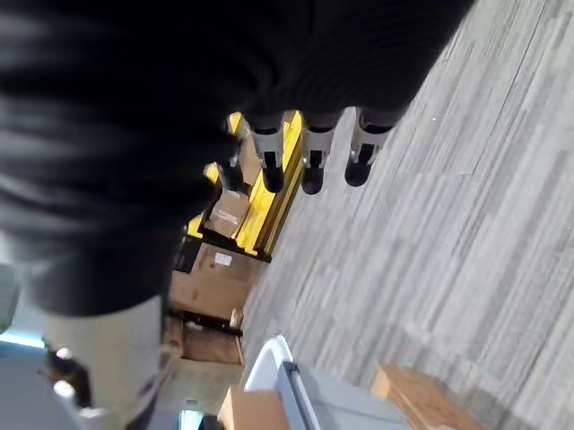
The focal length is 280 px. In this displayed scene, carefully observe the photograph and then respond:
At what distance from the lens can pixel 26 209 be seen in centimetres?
7.4

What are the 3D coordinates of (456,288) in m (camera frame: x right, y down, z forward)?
(0.456, 0.152, 0.711)

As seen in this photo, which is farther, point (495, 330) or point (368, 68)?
point (495, 330)

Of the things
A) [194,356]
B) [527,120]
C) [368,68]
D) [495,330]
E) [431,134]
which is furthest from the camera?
[194,356]

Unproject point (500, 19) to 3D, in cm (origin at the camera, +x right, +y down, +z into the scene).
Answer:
(68.7, -63.6, 85.2)

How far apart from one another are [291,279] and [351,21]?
4.809 ft

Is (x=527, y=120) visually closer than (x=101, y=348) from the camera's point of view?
No

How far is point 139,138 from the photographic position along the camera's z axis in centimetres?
6.3

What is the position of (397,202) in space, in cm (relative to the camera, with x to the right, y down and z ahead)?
(43.2, -8.6, 99.4)

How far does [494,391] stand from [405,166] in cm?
71.5

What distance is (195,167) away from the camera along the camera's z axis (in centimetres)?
7.8

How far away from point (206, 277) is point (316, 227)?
0.851m

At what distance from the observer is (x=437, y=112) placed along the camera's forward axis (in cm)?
96.7

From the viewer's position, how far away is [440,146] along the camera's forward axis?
90.7 cm

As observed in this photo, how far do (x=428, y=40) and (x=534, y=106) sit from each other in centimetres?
87.7

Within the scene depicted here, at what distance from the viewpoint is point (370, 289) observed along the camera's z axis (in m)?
0.973

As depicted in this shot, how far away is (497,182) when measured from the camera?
0.708m

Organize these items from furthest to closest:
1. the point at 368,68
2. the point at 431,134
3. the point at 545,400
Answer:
the point at 431,134 > the point at 545,400 > the point at 368,68

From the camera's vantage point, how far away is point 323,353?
108.5cm

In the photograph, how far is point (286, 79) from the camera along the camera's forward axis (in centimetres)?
8.3

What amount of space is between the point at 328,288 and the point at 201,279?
3.242 ft

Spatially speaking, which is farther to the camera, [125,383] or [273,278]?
[273,278]

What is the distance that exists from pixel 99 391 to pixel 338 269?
1.125 metres
